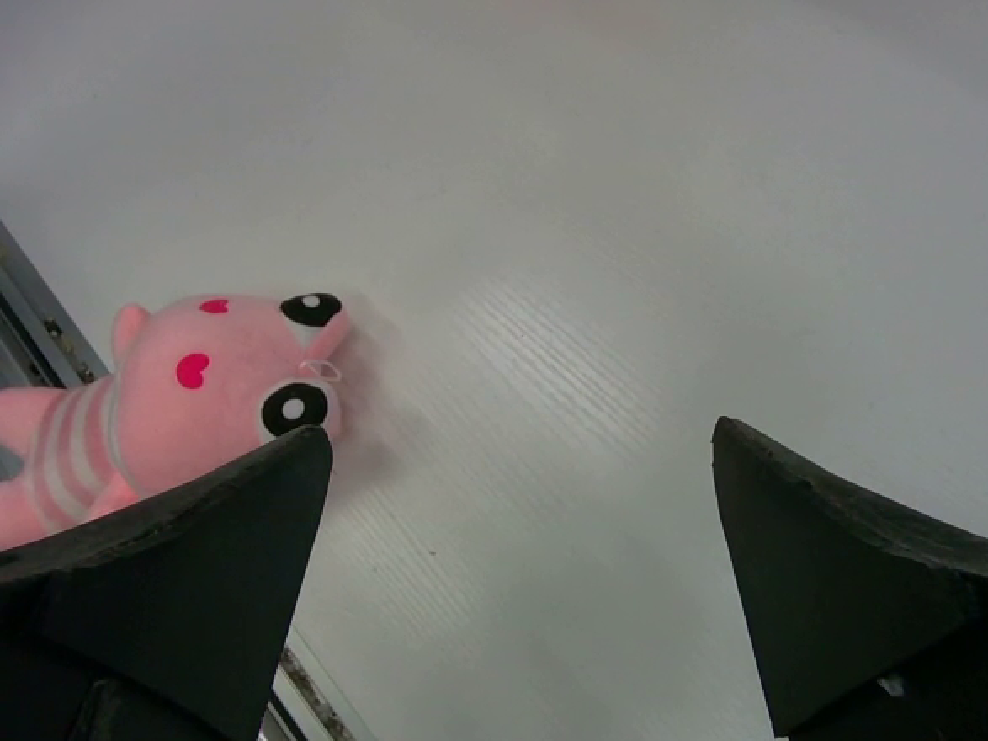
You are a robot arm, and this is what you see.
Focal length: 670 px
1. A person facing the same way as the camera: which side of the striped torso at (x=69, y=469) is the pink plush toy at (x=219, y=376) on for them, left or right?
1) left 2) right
2)
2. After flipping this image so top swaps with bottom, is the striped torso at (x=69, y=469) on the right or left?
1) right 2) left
2)
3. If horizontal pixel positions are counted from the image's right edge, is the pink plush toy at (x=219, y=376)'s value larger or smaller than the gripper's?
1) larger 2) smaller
1)
